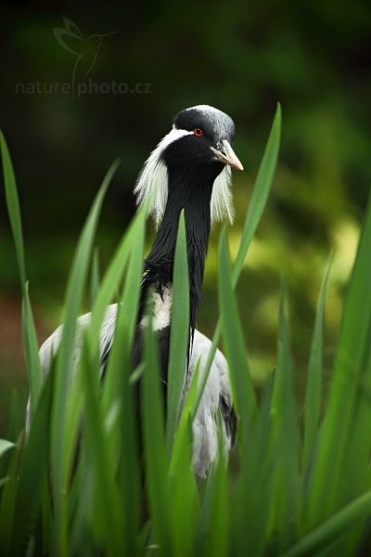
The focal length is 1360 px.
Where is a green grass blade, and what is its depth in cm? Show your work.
Location: (66, 362)
Edge pixels: (60, 554), (116, 161)
Apparent size = sqrt((116 - 60)^2 + (554 - 161)^2) = 397 px
Physical size ≈ 36.0 cm
Depth = focal length * physical size / apparent size = 1360 * 36.0 / 397 = 123.3 cm
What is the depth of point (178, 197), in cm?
177.3
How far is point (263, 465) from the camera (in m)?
1.239
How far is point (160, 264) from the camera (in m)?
1.681
